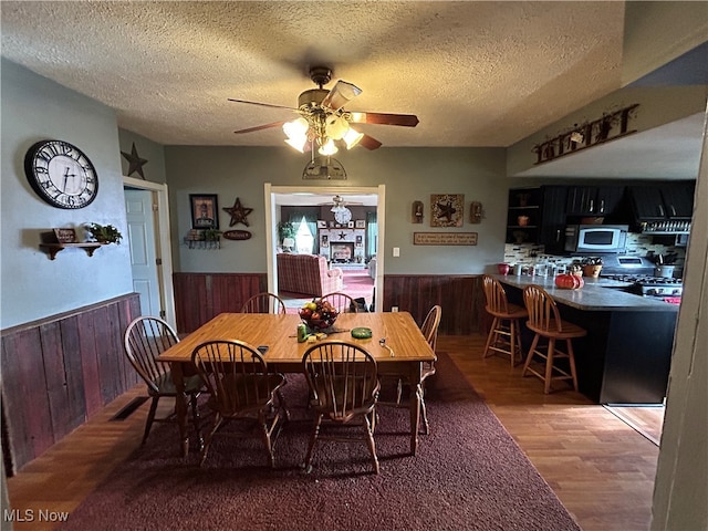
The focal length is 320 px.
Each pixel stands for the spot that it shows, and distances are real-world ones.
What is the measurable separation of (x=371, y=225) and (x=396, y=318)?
866 centimetres

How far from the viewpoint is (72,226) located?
2361 millimetres

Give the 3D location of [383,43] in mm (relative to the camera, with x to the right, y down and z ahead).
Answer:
(165, -1250, 1828)

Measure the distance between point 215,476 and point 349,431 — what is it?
0.86m

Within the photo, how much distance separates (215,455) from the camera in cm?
206

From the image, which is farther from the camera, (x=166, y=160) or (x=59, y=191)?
(x=166, y=160)

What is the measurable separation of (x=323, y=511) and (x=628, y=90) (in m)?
3.31

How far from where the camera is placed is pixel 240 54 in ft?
6.36

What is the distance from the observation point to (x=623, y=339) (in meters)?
2.55

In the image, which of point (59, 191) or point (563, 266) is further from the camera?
point (563, 266)

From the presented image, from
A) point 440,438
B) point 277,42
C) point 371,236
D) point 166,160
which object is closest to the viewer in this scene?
point 277,42

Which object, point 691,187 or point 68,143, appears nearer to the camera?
point 68,143

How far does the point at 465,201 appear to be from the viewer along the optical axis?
411 cm

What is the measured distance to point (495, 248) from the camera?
165 inches

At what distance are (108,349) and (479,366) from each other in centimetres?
336

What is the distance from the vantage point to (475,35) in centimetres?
176

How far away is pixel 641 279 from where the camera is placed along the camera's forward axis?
4.18m

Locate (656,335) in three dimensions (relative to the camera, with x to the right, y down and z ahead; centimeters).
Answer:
(237, 55, 254)

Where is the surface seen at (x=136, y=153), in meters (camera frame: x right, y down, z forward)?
(-2.32, -1.20, 3.47)

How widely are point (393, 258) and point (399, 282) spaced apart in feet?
1.08

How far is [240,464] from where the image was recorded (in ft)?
6.54

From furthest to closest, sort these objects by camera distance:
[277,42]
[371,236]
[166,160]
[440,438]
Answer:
[371,236] > [166,160] > [440,438] > [277,42]

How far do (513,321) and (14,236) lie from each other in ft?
13.3
